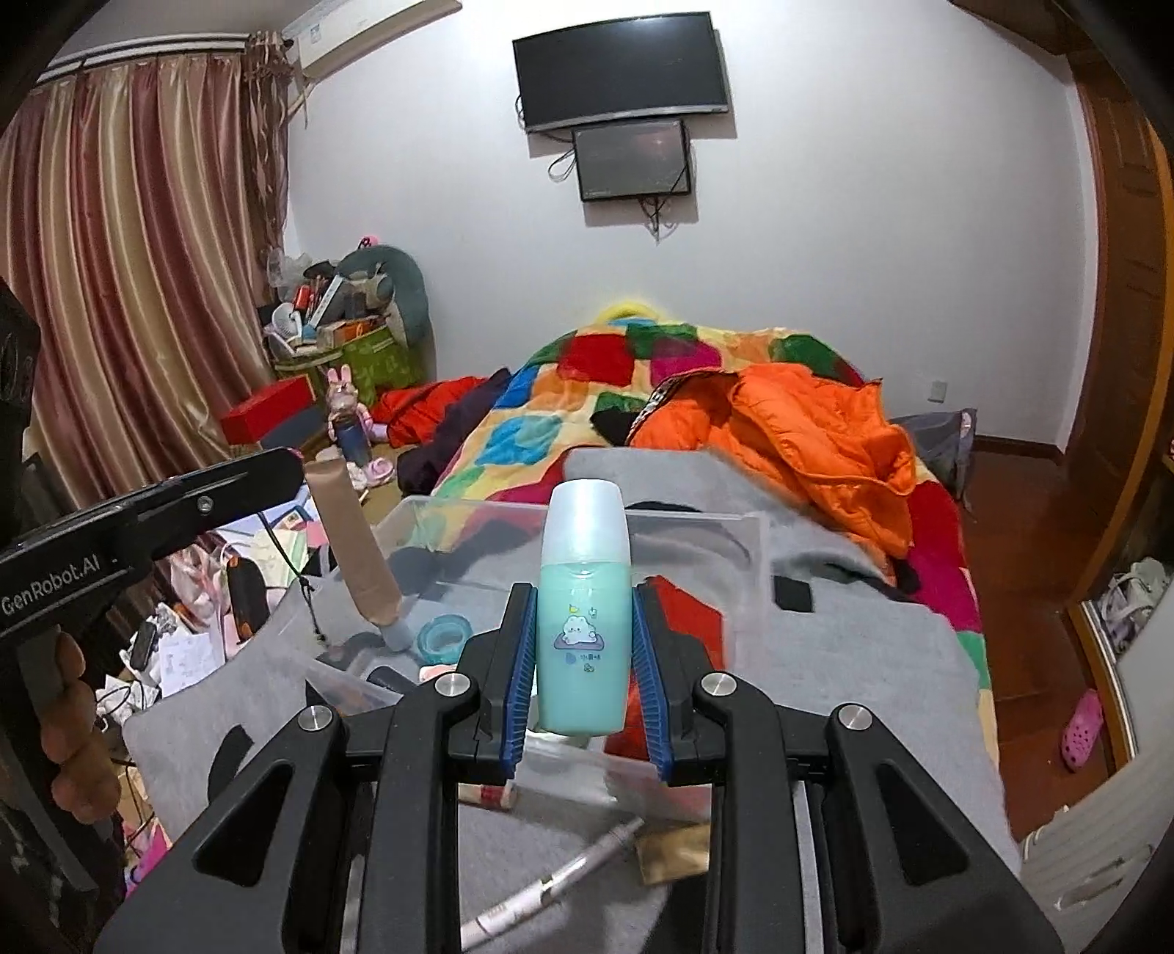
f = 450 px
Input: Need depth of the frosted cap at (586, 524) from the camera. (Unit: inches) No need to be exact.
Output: The frosted cap at (586, 524) is at a depth of 5 in.
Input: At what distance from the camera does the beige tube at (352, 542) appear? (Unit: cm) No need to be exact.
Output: The depth of the beige tube at (352, 542) is 25 cm.
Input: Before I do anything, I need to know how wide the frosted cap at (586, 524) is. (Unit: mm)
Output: To grasp the frosted cap at (586, 524), the gripper must open about 23 mm.
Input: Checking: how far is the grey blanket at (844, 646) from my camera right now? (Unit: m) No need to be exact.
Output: The z-distance from the camera to the grey blanket at (844, 646) is 0.23 m.
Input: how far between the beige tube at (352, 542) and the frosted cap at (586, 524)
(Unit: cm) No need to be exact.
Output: A string stretched from the beige tube at (352, 542) to the frosted cap at (586, 524) would measure 19 cm.
